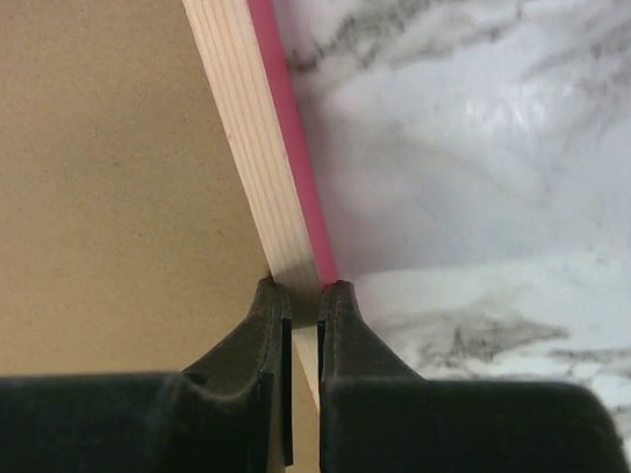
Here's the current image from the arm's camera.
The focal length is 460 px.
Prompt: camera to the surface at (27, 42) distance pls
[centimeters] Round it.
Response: ~13 centimeters

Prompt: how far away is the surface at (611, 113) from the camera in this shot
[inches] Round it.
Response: ~5 inches

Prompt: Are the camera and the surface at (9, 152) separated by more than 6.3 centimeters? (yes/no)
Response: yes

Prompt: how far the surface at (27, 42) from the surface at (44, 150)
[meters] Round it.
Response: ~0.03 meters

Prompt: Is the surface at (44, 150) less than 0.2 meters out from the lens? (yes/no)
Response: yes

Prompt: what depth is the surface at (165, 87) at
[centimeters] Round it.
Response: ~13 centimeters

